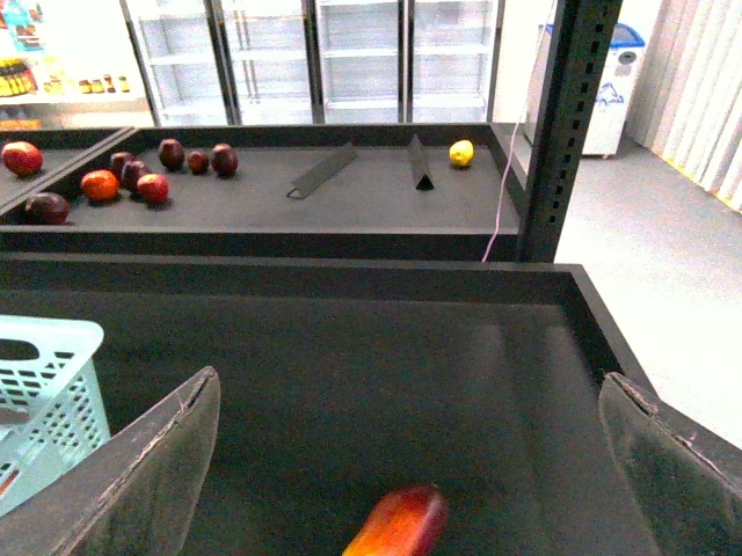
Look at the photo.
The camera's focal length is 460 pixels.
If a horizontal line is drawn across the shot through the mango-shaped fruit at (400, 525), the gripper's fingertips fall above it.
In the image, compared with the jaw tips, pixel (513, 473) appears lower.
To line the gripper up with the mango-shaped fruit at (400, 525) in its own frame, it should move 19 mm to the right and 347 mm down.
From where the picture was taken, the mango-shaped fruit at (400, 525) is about 435 mm away.
